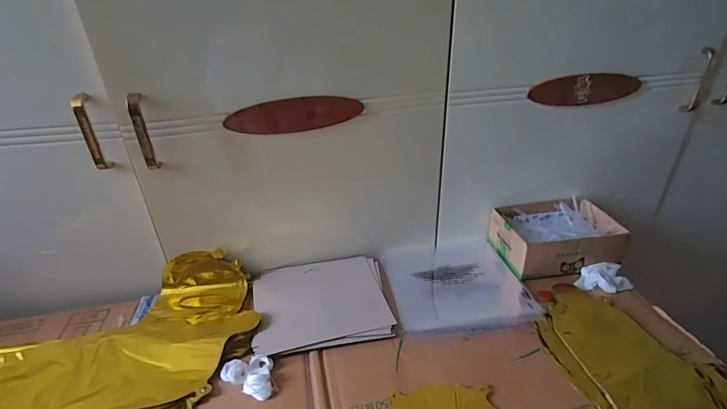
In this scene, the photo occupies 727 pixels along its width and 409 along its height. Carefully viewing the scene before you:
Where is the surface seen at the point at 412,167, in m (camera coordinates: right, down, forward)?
(0.092, -0.068, 0.761)

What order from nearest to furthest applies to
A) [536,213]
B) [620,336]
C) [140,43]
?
[620,336] → [536,213] → [140,43]

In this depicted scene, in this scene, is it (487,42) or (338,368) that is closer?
(338,368)

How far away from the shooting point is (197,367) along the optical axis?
53.2cm

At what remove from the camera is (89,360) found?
0.549 meters

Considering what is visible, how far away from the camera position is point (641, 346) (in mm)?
549

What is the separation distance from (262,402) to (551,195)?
673 millimetres

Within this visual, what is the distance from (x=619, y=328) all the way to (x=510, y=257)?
0.604 ft

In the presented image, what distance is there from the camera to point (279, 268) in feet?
2.388

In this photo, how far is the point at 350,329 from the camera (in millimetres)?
595

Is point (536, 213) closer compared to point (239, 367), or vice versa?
point (239, 367)

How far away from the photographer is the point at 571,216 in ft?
2.425

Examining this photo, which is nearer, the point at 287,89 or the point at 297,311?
the point at 297,311

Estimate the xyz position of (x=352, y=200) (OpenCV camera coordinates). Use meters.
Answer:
(-0.020, -0.007, 0.762)

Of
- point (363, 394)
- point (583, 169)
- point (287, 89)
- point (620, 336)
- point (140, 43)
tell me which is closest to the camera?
point (363, 394)

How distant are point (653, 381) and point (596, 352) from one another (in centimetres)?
6.6

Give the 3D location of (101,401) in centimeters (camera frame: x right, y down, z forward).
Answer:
(-31.7, 23.9, 49.7)

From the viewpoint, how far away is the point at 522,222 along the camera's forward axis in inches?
29.73

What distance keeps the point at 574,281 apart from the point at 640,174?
0.300m

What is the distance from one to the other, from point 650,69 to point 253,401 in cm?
88.0

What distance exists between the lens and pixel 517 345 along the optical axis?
57.1 centimetres

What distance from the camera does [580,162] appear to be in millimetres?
834

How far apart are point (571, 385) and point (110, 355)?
1.971 ft
